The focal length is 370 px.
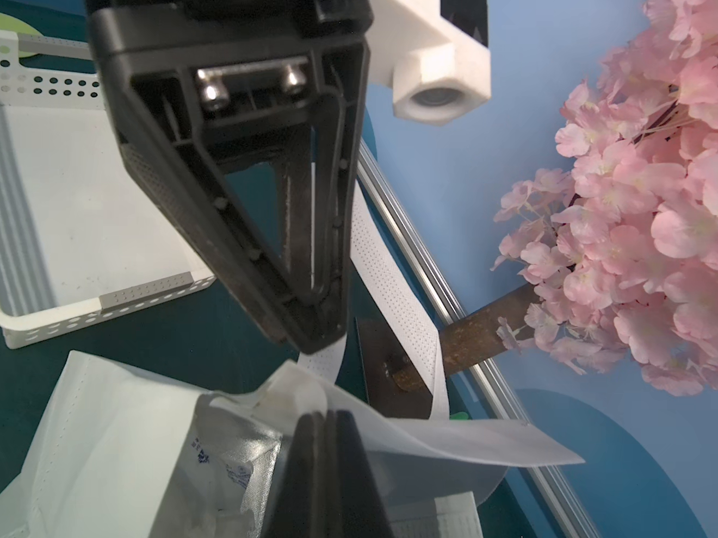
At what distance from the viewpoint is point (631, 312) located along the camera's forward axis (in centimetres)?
32.1

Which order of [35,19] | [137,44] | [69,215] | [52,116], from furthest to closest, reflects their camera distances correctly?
[35,19], [52,116], [69,215], [137,44]

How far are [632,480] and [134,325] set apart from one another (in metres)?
0.65

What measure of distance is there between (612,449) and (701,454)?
88 millimetres

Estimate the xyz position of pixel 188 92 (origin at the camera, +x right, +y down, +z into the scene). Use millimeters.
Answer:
(-43, -42, 84)

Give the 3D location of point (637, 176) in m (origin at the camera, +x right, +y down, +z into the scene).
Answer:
(0.194, -0.063, 0.283)

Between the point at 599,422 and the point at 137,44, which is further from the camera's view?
the point at 599,422

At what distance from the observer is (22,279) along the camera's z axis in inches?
12.16

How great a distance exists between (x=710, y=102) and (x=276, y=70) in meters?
0.29

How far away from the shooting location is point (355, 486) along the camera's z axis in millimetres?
74

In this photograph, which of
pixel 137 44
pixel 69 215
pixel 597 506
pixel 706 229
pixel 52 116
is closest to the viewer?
pixel 137 44

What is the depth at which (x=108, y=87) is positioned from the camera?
0.08 meters

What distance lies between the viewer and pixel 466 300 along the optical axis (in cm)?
62.9

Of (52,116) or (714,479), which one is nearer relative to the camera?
(52,116)

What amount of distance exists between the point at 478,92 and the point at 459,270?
0.49 m

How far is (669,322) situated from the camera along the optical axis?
299mm

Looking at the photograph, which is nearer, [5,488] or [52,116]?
[5,488]

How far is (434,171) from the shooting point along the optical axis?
61.6 centimetres

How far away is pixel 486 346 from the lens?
0.47 meters

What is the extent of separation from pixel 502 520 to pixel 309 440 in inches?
25.18

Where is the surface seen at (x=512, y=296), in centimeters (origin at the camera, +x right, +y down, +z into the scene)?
(16.5, 2.5, 43.8)

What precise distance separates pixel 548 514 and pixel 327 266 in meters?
0.65

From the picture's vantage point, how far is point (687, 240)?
0.24m
